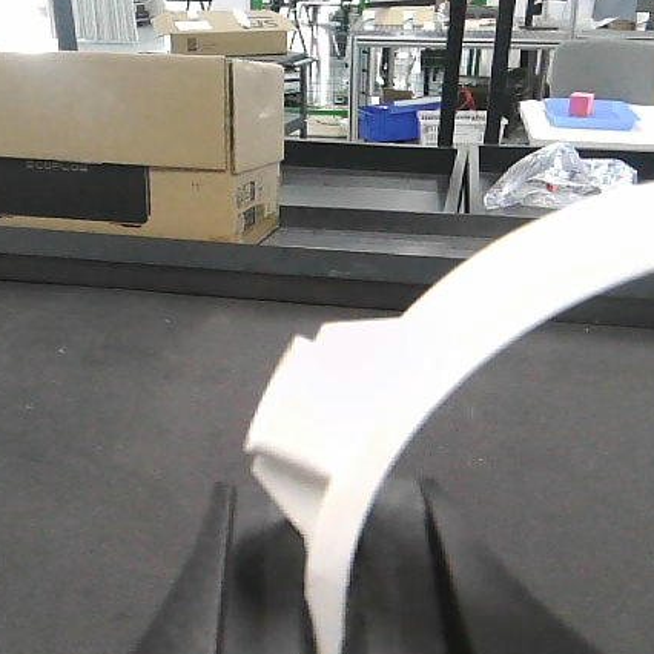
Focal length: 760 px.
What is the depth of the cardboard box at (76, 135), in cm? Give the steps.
Physical size ~ 21.9 cm
Opposite edges: (71, 229), (82, 53)
Size in pixels = sqrt((82 - 71)**2 + (229 - 53)**2) = 176 px
Depth = focal length * physical size / size in pixels = 760 * 21.9 / 176 = 94.6 cm
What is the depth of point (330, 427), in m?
0.097
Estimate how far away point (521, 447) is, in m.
0.689
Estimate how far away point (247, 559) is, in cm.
9.1
